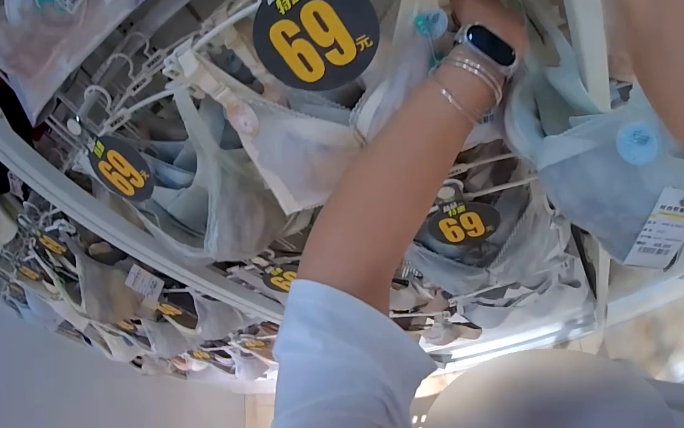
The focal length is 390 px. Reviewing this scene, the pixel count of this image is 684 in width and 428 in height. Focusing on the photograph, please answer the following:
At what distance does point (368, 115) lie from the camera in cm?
33.1

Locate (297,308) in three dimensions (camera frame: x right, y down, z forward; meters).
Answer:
(-0.034, 0.068, 0.272)

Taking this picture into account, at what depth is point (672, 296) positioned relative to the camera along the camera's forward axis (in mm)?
978

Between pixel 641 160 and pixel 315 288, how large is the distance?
24.2cm

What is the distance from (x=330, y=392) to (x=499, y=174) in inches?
18.55

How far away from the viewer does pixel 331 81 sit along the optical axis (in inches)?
11.95

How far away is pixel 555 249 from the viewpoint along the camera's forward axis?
594 mm

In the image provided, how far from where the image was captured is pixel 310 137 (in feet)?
1.117

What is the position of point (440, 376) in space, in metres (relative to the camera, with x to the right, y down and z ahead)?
(0.381, 0.699, 1.497)

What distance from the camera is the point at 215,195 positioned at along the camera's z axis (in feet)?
1.521

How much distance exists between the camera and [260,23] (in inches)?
10.37

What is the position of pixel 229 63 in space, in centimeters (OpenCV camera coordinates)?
(-16.4, -19.6, 48.5)

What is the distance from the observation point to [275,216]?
52.1 centimetres

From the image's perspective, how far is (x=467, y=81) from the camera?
0.276 meters

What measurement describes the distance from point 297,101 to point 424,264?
311 mm
